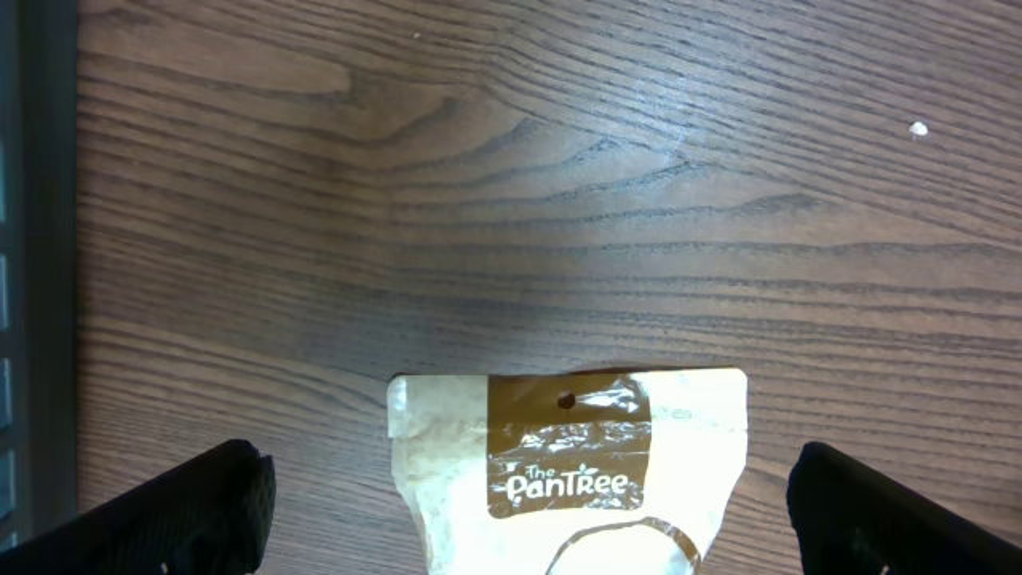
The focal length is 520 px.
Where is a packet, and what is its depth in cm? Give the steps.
Position in the image: (566, 471)
Endpoints: (394, 478), (741, 470)
Size in the image = sqrt((741 - 394)**2 + (478 - 470)**2) = 347 px
True size ~ 15.4 cm
Depth = focal length * true size / size in the image = 520 * 15.4 / 347 = 23.1 cm
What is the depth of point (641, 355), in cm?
22.4
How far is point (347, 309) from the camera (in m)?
0.216
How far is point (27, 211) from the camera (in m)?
0.179
